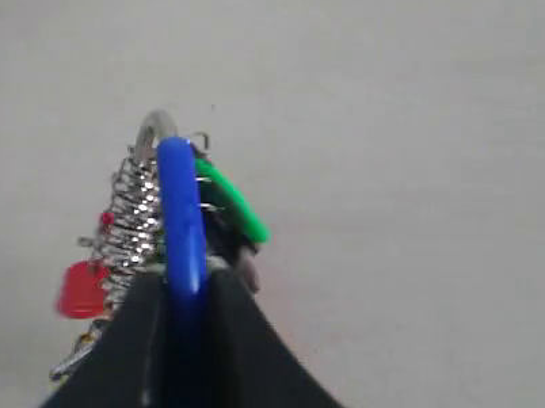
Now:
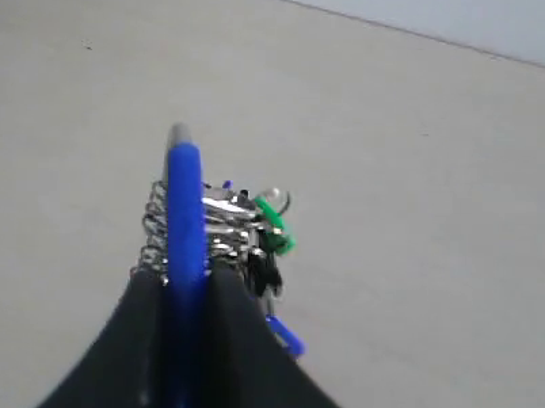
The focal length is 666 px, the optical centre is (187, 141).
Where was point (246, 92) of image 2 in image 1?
out of view
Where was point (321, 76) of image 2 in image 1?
out of view
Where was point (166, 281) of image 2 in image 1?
on the gripper
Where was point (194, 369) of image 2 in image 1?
on the gripper
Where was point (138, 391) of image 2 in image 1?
on the gripper
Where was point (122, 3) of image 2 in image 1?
out of view
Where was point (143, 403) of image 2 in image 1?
on the gripper
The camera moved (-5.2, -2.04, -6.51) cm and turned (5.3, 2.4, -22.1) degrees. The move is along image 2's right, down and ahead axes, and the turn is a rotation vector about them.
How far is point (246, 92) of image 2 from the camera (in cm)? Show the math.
Same point in image 1: out of view, so can't triangulate
Depth by eye ≈ 46.0 cm
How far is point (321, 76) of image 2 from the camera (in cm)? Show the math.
Same point in image 1: out of view, so can't triangulate
Depth by eye ≈ 46.9 cm
